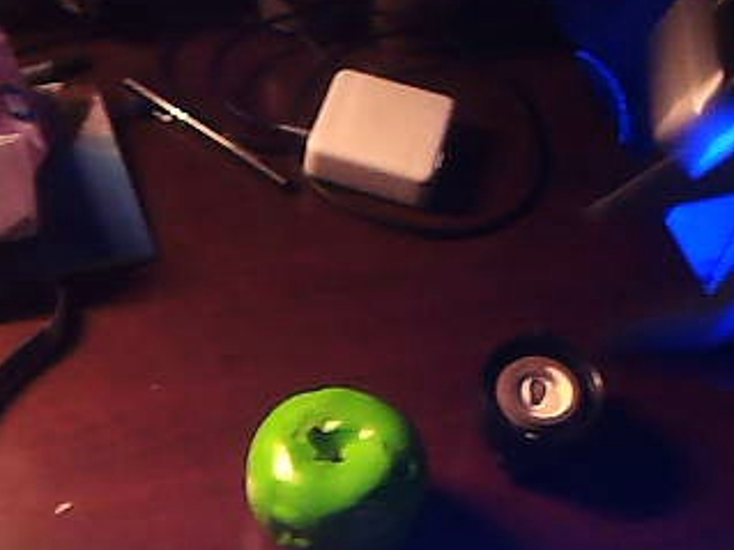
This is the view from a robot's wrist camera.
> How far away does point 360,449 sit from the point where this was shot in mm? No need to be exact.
The depth is 443 mm.
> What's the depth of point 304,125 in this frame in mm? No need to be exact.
Somewhere near 688 mm.
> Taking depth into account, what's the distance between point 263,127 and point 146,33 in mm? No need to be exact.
About 123 mm apart.
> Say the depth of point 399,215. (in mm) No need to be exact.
I'd say 640 mm.
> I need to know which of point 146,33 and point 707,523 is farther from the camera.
Point 146,33, I'd say.
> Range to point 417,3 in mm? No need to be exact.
Approximately 723 mm.
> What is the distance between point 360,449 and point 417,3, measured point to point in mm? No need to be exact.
The distance is about 380 mm.
